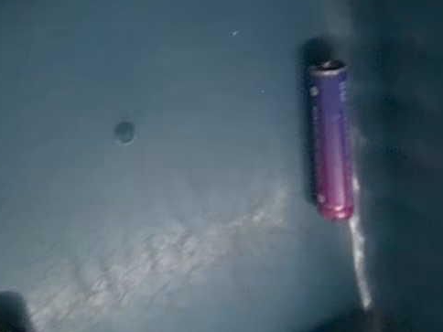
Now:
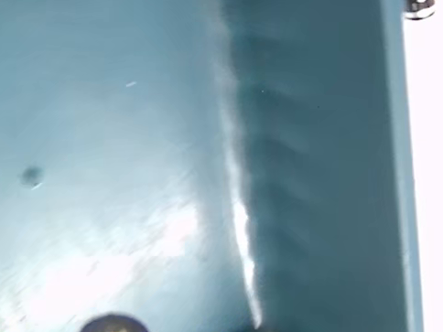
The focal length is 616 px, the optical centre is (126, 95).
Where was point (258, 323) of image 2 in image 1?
[366, 305]
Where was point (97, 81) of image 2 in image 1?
[199, 29]
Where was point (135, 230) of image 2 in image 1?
[235, 196]
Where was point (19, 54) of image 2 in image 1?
out of view
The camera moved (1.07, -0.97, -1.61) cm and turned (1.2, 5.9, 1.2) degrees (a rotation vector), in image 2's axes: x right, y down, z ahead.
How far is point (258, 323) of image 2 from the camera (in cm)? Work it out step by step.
Match in image 1: (366, 305)
Lens distortion: small, but non-square pixels can throw off triangulation
Depth ≈ 22.1 cm
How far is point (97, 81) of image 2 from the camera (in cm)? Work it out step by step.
Match in image 1: (199, 29)
Lens distortion: small
With the camera's turn undone = (199, 29) rotated by (-1.2, -5.9, -1.2) degrees = (134, 42)
Parallax in y = 42 - 81 = -39 px
Pixels from centre = 42 - 95 = -53 px
Depth = (focal length · move down - pixels from centre · move ahead) / parallax = (616 · (-0.97) - (-53) · (-1.61)) / (-39) = (-597.52 - 85.33) / (-39) = -682.85 / (-39) = 17.5 cm
